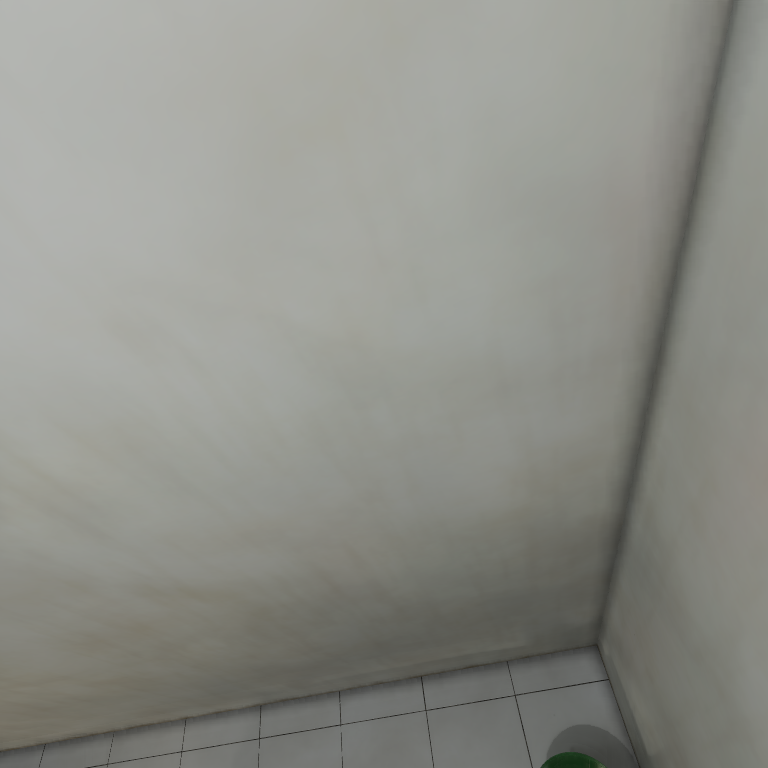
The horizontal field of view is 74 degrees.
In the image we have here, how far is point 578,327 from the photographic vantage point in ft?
1.763

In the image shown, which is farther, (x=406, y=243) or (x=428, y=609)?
(x=428, y=609)

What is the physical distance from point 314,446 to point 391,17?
1.527 ft

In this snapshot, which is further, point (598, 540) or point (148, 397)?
point (598, 540)

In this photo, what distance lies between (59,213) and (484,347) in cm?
39.9

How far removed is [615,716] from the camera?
1551mm

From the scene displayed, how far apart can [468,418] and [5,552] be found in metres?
0.731

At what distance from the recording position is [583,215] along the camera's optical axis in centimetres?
43.5

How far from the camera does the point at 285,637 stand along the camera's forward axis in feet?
4.109

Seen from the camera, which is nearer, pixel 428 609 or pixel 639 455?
pixel 639 455

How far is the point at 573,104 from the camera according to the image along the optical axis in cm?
36.4

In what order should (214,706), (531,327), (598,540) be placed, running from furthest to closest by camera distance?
(214,706) → (598,540) → (531,327)

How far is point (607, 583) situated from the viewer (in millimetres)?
1199

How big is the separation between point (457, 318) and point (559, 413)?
0.765 ft

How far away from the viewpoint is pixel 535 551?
1.000 meters

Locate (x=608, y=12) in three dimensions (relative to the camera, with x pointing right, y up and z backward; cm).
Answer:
(14.3, 23.7, -32.4)

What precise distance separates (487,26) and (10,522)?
82.4 cm

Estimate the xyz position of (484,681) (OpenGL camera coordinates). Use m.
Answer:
(0.337, -0.997, -1.699)

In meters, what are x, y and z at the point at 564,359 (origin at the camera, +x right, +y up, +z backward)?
(0.204, 0.028, -0.574)

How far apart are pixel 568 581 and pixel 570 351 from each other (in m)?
0.797

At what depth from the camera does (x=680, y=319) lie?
0.510m

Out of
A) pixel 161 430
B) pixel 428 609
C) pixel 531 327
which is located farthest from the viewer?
pixel 428 609

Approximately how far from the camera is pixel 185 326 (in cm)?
48.0
